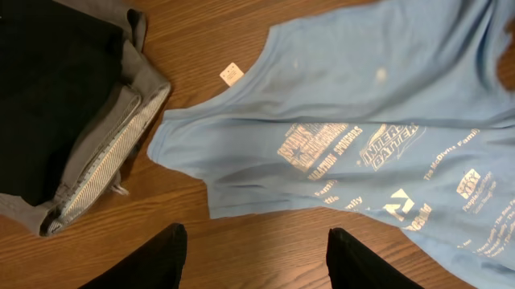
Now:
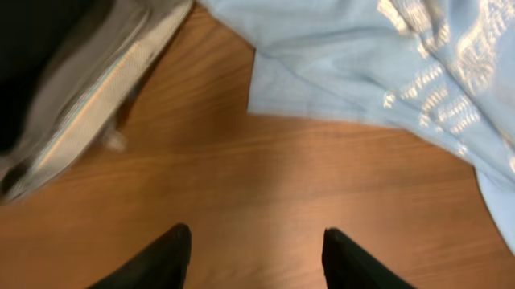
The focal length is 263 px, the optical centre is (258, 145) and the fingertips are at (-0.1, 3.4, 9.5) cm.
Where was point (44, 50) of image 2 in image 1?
[77, 128]
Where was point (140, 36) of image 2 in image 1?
[136, 112]
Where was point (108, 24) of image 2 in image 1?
[115, 108]
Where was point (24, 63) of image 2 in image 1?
[66, 137]
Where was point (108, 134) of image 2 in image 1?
[117, 182]
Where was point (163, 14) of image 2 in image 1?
[151, 96]
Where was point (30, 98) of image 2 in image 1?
[67, 160]
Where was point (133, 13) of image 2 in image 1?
[132, 99]
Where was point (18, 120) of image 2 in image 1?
[58, 174]
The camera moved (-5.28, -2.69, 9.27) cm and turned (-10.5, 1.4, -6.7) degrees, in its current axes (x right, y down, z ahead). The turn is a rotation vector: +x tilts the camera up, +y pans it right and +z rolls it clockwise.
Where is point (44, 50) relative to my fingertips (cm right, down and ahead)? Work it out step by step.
Match in image 1: (77, 128)
Lens distortion: small
Without the rotation = (77, 128) rotated by (10.5, -1.4, 6.7) degrees = (67, 55)
Shift in x = 67 − 44 = 23 px
Pixels from centre = 67 − 258 = -191 px
Depth = (focal length × move right − pixels from centre × move ahead) / shift = (263 × (-5.28) − (-191) × 9.27) / 23 = (-1388.64 − (-1770.57)) / 23 = 381.93 / 23 = 16.6 cm
Right of the camera ≈ -13.7 cm
Down from the camera ≈ -6.1 cm
Offset = (right, down, depth) − fingertips = (-13.7, -6.1, 16.6) − (-0.1, 3.4, 9.5) = (-13.6, -9.5, 7.1) cm
Would the fingertips close on that exact spot? no
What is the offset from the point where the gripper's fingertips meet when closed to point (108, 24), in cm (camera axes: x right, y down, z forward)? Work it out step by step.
Match in image 1: (115, 108)
Lens distortion: small
Without the rotation = (115, 108) rotated by (10.5, -1.4, 6.7) degrees = (108, 38)
Shift in y = 38 − 24 = 14 px
Pixels from centre = 38 − 145 = -107 px
Depth = (focal length × move down − pixels from centre × move ahead) / shift = (263 × (-2.69) − (-107) × 9.27) / 14 = (-707.47 − (-991.89)) / 14 = 284.42 / 14 = 20.3 cm
Right of the camera ≈ -11.7 cm
Down from the camera ≈ -9.5 cm
Offset = (right, down, depth) − fingertips = (-11.7, -9.5, 20.3) − (-0.1, 3.4, 9.5) = (-11.6, -12.9, 10.8) cm
Would the fingertips close on that exact spot? no
